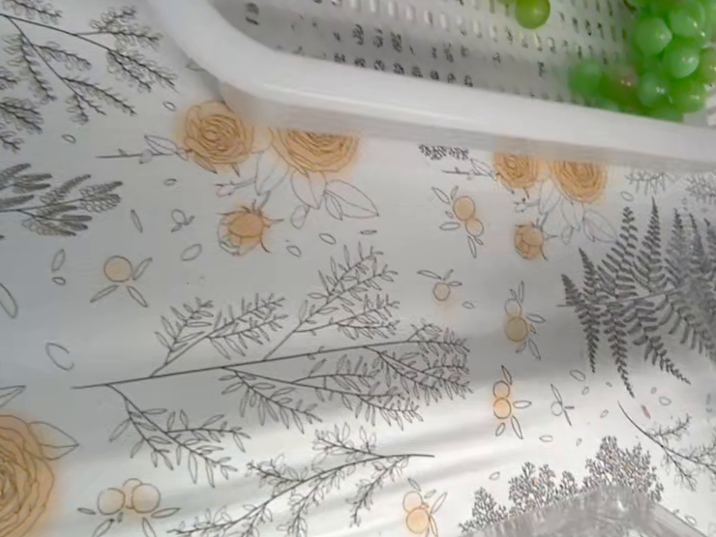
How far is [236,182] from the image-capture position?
0.282 meters

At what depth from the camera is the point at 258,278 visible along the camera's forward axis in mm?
276

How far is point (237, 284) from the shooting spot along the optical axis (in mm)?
273

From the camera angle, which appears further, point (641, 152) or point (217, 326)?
point (217, 326)

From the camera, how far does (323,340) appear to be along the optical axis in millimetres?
279

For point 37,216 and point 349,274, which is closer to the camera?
point 37,216

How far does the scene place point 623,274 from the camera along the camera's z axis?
34.2 centimetres

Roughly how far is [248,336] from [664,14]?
26.0 cm

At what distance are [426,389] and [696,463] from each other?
0.547 ft

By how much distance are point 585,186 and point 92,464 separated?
26.1 cm

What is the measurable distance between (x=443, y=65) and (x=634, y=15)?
5.69 inches

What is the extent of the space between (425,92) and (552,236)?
0.162 meters

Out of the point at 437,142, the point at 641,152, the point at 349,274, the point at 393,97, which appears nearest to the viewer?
the point at 393,97

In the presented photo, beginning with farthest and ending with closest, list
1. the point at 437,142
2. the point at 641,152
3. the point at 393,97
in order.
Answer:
the point at 437,142 → the point at 641,152 → the point at 393,97

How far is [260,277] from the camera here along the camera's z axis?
276mm

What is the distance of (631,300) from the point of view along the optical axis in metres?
0.339

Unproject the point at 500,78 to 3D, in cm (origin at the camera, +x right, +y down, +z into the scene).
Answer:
(7.6, -9.3, 33.5)

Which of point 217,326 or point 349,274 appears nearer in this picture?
point 217,326

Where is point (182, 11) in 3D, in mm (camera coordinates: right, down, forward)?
(-43, -61, 177)

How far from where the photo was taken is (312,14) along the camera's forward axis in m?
0.304

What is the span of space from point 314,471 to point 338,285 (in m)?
0.072

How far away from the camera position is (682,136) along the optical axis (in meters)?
0.231

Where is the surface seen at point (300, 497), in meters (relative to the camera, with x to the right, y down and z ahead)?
(-0.020, 0.084, 0.262)
